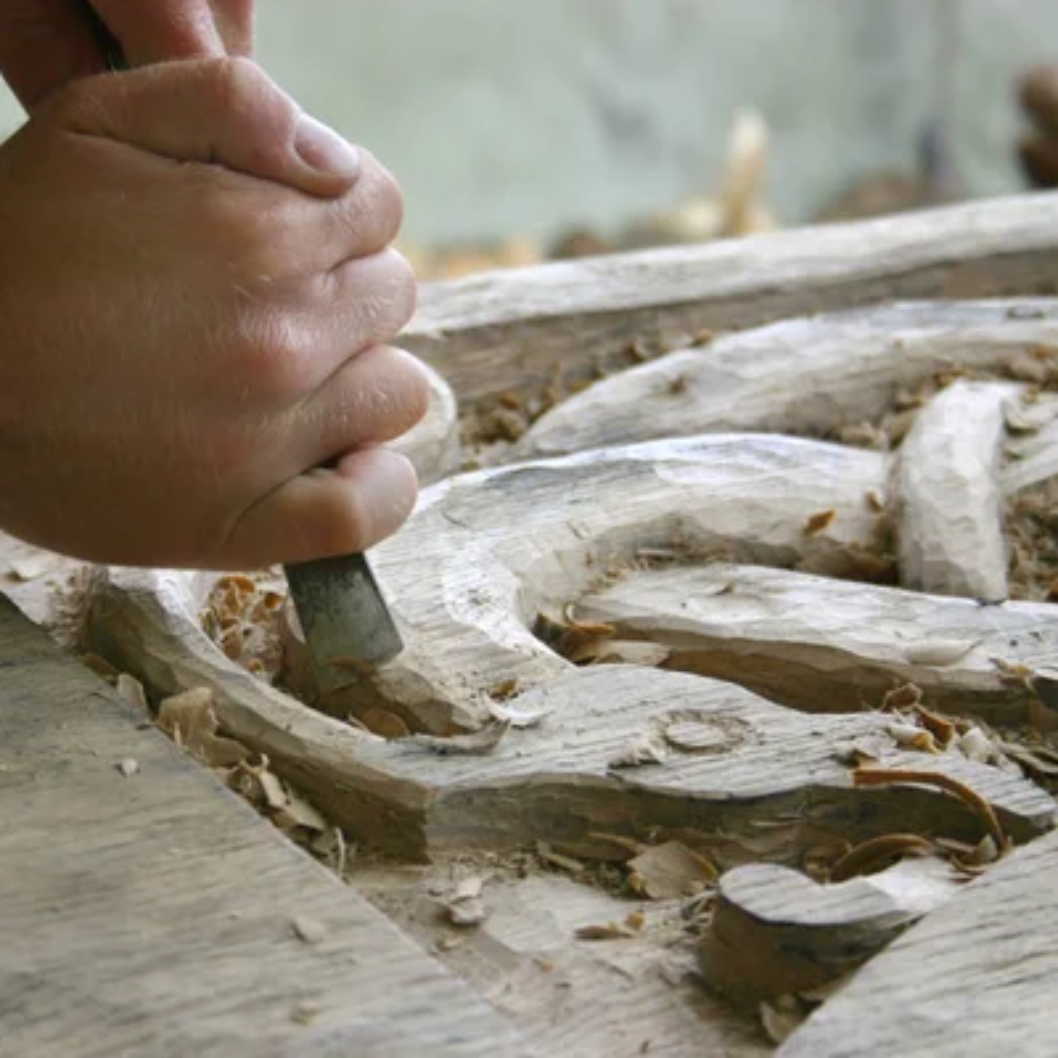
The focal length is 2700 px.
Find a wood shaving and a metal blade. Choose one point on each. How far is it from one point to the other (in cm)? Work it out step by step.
Wood shaving: at (942, 786), depth ≈ 52.2 cm
Metal blade: at (342, 617), depth ≈ 57.1 cm
Gap across the image ≈ 12.0 cm
Depth gap = 57.1 - 52.2 = 4.9 cm
Straight-line distance = sqrt(gap across the image^2 + depth gap^2) = sqrt(12.0^2 + 4.9^2) = 13.0 cm
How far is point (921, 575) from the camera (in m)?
0.634
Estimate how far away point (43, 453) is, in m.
0.555
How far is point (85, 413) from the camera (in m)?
0.548
